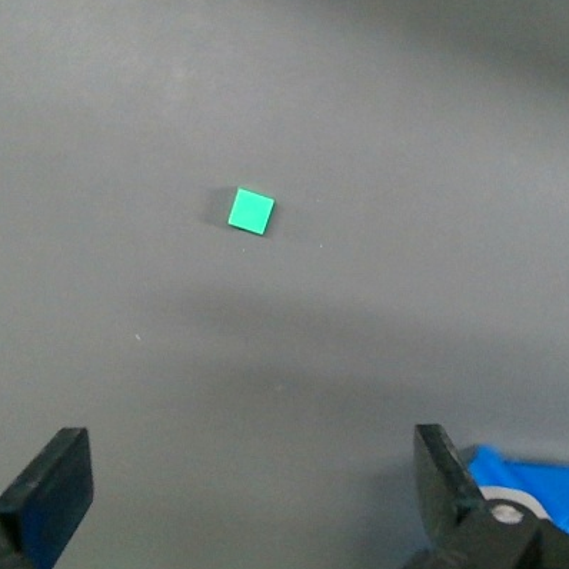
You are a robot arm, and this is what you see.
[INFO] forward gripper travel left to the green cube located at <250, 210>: 14.7 in.
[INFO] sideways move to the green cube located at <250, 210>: Left by 1.1 in.
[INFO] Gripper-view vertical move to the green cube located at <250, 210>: Up.
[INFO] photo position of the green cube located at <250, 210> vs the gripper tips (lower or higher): Higher.
